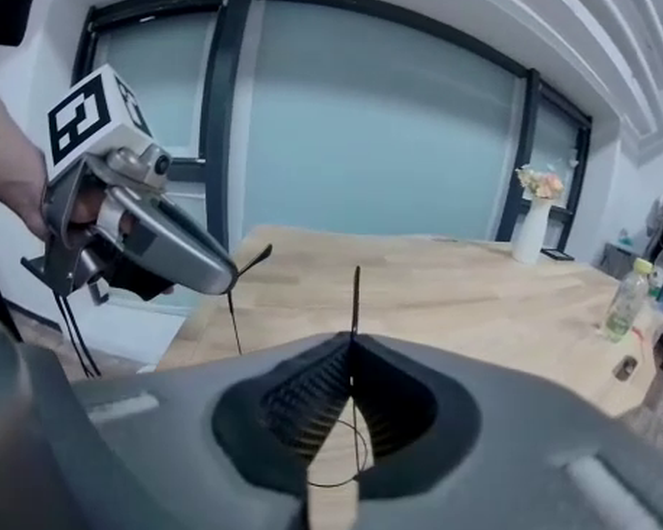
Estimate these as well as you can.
> Estimate how far the point at (403, 300) lies from the point at (277, 29) in the physical scene. (in cm) Digits only.
125.4
> What is the range offset of the point at (277, 29) behind the point at (162, 199)? (in cm) Digits only.
50.4
> What's the range from the camera to the point at (238, 162)? (in cm) Digits only.
95.6
> What's the depth to the point at (351, 206)? (in cm) Digits only.
112.0
> need distance the point at (335, 115) to the point at (351, 206)
(in cm) Digits only.
47.0
> how far past the point at (497, 346) is the point at (335, 115), depth-wise
(in cm) Digits only.
60.4
> What is the depth value of the point at (403, 300)? (in cm) Digits only.
41.3
